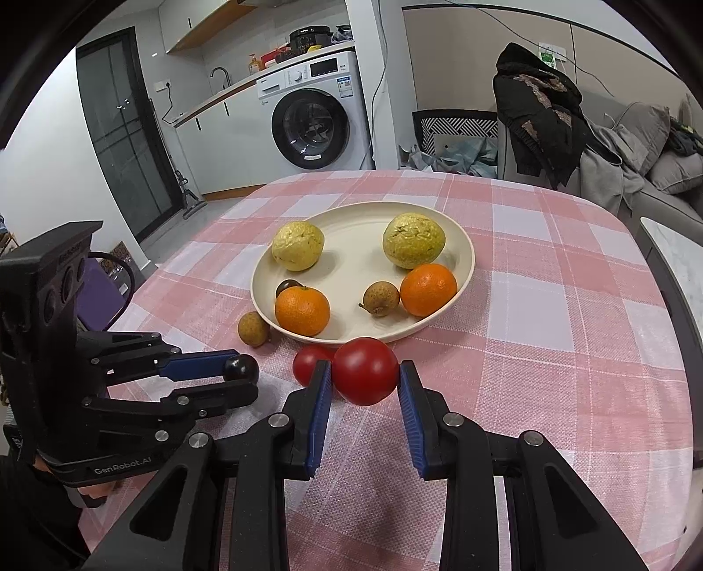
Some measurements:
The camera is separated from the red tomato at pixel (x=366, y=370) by 0.112 m.
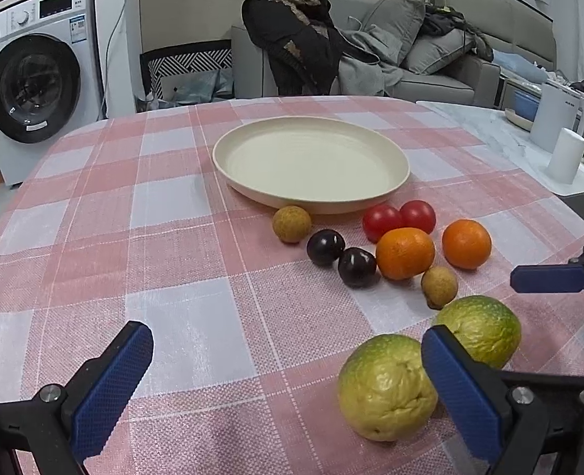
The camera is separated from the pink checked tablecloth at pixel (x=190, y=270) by 0.219 m.
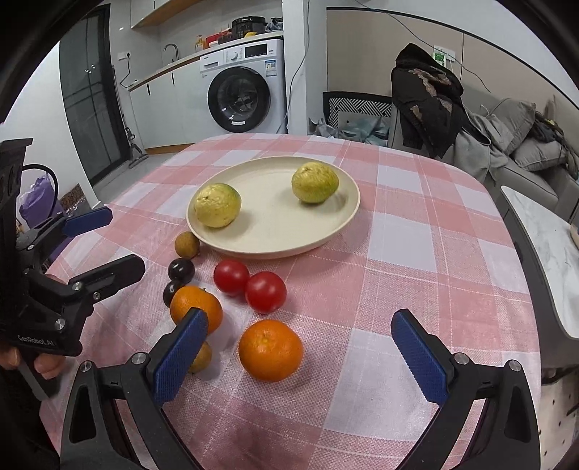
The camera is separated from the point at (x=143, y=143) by 1.787 m.
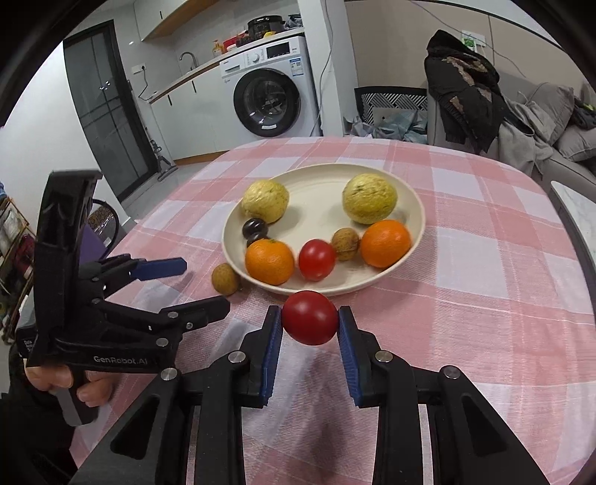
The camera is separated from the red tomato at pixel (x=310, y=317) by 0.110 m.
